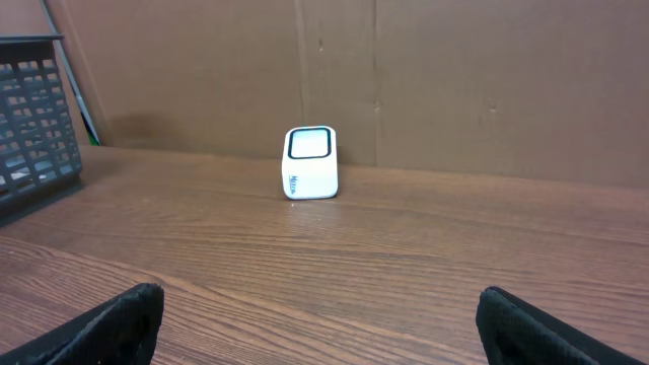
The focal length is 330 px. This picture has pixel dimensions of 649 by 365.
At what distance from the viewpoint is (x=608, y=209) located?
1.477ft

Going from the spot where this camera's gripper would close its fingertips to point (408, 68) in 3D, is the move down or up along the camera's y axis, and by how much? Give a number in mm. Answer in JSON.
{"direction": "up", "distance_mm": 225}

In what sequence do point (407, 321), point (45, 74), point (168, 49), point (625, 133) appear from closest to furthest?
point (407, 321) → point (625, 133) → point (45, 74) → point (168, 49)

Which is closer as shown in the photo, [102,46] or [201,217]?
[201,217]

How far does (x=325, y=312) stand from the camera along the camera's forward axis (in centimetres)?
32.6

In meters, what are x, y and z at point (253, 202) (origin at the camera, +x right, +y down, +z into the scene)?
(-0.115, 0.035, 0.552)

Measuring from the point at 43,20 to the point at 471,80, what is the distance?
1.070 m

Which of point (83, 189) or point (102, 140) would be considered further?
point (102, 140)

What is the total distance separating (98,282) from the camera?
0.394 meters

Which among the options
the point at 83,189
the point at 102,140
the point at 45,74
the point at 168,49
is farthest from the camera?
the point at 102,140

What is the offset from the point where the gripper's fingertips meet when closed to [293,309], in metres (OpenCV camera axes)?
(-0.028, 0.096, 0.239)

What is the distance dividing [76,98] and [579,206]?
121.9 cm

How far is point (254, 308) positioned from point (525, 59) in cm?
50.9

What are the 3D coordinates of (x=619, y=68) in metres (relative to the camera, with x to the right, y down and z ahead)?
(0.411, -0.156, 0.451)

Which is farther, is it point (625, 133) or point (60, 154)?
point (60, 154)

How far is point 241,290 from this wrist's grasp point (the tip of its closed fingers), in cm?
29.5

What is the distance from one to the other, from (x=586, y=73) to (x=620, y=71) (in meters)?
0.037

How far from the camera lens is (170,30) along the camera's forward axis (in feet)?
2.322

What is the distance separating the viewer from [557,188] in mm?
516

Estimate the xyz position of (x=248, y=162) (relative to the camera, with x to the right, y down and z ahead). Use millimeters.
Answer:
(-158, -40, 717)

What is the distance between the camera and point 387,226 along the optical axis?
1.494 feet

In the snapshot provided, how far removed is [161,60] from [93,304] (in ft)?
1.907

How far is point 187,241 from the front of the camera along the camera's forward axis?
45.9 centimetres

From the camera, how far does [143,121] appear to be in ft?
2.824

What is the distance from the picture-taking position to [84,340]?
0.065 meters

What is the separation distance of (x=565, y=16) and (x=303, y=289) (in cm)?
50.2

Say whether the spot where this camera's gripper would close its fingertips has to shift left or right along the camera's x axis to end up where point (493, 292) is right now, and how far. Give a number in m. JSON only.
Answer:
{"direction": "right", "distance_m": 0.046}
